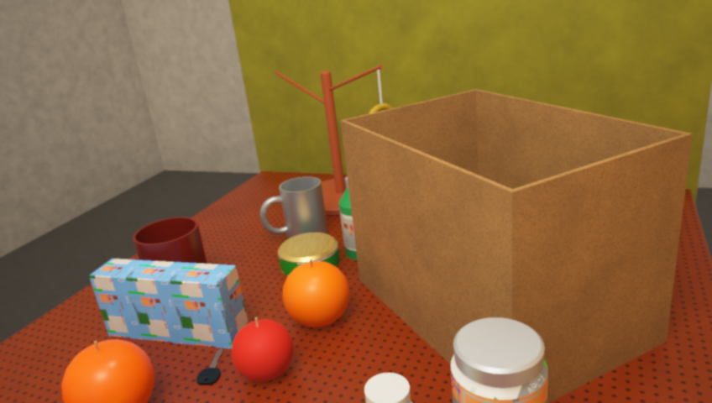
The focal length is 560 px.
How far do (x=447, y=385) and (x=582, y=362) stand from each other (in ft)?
0.418

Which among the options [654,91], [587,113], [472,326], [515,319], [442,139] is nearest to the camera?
[472,326]

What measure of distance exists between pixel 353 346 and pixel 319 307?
0.057 metres

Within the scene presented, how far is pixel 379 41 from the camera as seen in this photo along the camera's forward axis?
3.327 ft

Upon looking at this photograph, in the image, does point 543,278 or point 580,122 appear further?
point 580,122

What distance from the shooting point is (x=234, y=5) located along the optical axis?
109.9 centimetres

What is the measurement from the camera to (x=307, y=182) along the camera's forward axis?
2.907ft

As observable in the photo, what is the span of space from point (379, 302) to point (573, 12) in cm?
55.3

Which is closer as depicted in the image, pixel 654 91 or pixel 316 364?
pixel 316 364

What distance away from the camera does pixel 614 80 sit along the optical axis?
889 mm

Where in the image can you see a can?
[307, 249]

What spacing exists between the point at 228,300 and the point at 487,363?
1.176ft

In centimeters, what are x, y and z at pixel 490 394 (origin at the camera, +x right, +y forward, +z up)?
(8.4, 34.8, -12.0)

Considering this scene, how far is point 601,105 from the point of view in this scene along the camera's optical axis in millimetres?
911

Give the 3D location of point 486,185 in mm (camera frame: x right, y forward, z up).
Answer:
(102, 438, 13)

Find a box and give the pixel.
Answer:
[170, 301]

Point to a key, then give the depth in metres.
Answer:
(211, 372), 0.600 metres

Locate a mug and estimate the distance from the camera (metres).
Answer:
[298, 207], 0.837 metres

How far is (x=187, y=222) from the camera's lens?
0.754 meters

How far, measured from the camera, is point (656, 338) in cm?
56.1

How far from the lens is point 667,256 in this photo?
52.6 cm
